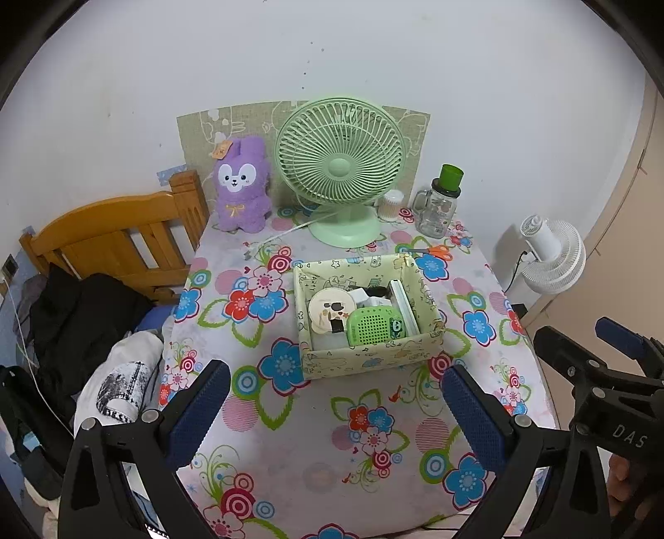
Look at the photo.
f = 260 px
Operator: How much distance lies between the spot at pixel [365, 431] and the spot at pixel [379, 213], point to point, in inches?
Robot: 20.1 in.
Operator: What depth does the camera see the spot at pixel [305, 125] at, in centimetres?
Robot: 32.4 cm.
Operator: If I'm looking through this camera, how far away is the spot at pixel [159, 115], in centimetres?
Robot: 37.9 cm.
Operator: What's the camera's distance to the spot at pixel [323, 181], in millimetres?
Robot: 392 mm.
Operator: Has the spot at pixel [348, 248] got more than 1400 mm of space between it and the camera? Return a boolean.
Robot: False
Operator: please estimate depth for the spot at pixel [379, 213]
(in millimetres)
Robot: 632 mm.
